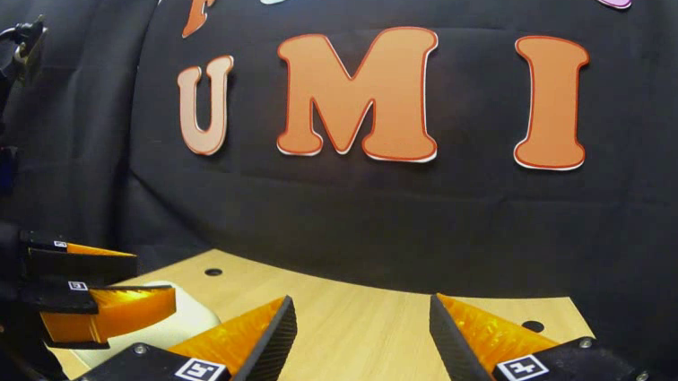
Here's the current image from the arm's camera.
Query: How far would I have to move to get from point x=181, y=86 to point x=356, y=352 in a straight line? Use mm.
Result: roughly 911 millimeters
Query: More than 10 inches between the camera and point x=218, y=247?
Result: Yes.
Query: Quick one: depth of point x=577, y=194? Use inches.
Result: Maybe 17.2 inches.
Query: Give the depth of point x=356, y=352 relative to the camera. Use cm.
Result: Close to 45.2 centimeters.
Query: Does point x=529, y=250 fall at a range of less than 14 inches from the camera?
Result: No.
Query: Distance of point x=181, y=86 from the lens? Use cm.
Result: 74.0 centimeters or so.
